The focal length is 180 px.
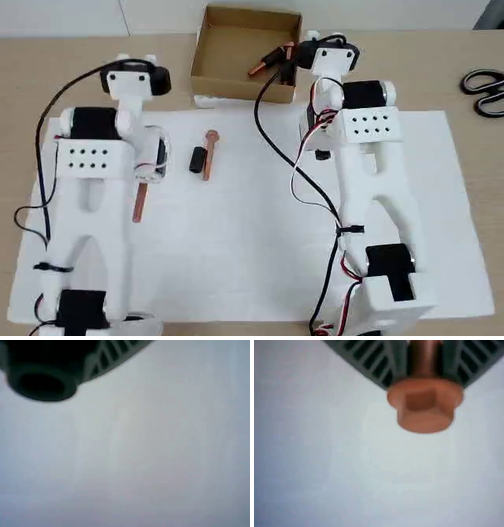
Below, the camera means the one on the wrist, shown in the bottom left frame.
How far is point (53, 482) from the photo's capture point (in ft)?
0.805

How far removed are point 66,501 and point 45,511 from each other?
0.038 metres

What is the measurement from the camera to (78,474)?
24.1 centimetres

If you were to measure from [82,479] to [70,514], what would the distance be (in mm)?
57

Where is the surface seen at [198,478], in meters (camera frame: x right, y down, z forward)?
(0.098, 0.062, 0.231)

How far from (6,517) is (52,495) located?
8.4 centimetres

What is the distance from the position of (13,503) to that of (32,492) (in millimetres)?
36

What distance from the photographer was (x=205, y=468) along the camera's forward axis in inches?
8.97

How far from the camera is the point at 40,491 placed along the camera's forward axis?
0.249m

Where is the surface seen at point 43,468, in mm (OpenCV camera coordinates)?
(-107, 51, 242)

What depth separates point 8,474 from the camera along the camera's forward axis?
24.7 centimetres

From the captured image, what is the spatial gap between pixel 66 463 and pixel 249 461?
0.771 feet

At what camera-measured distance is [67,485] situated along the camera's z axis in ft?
0.803

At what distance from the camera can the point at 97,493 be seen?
24.4 centimetres

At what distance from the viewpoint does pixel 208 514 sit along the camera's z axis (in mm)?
241

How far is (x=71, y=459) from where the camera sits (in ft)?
0.778

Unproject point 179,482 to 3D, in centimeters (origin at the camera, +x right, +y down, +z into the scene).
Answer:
(7.4, 6.9, 23.4)
